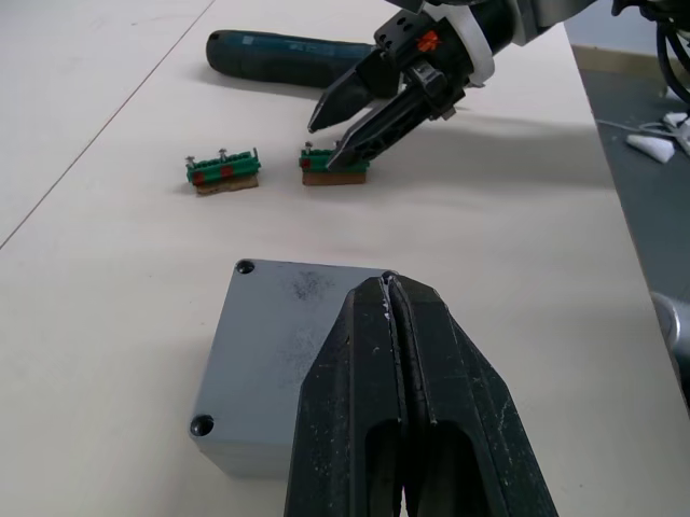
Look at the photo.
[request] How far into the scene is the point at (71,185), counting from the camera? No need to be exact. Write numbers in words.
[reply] Twenty-nine centimetres.
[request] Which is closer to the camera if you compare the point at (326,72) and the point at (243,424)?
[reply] The point at (243,424).
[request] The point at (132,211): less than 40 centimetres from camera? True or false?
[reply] True.
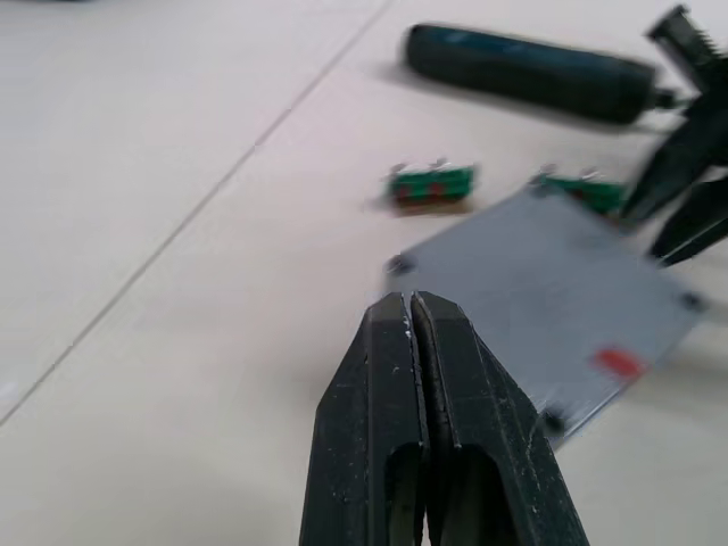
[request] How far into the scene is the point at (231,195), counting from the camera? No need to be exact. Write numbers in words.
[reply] Twenty-five centimetres.
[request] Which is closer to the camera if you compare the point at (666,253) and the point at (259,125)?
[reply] The point at (666,253).
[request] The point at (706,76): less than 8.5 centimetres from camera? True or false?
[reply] False.
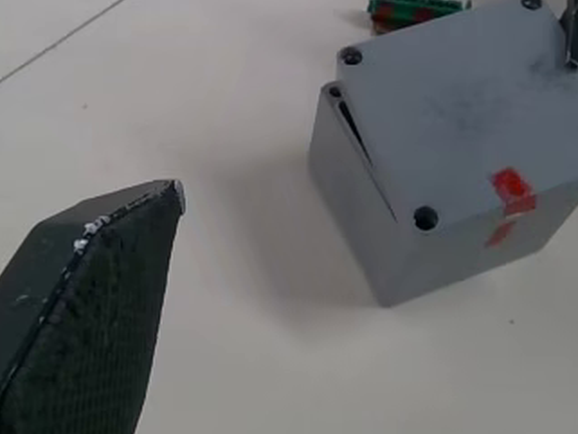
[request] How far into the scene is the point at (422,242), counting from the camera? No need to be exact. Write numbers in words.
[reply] Twenty-one centimetres.
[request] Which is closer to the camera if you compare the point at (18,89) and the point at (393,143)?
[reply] The point at (393,143).
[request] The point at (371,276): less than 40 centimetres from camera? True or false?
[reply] True.
